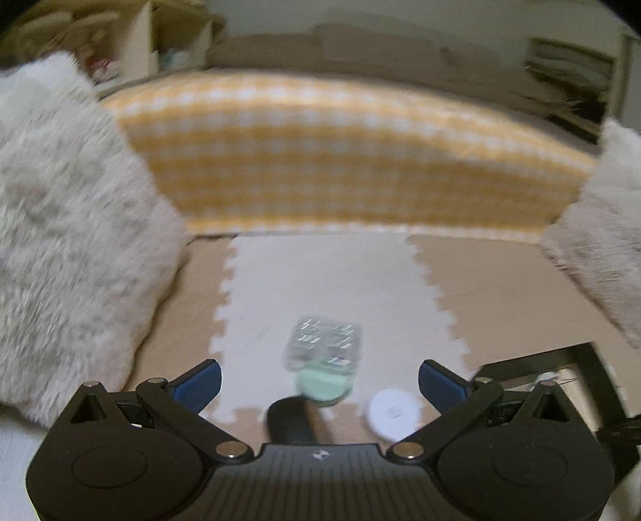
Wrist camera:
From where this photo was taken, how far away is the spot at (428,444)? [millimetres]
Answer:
62 millimetres
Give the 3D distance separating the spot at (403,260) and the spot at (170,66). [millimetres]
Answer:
1160 millimetres
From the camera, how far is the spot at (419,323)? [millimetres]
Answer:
356 millimetres
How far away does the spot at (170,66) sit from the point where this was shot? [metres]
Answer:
0.811 metres
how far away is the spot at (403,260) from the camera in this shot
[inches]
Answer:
17.4 inches
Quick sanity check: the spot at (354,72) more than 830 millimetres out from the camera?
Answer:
Yes
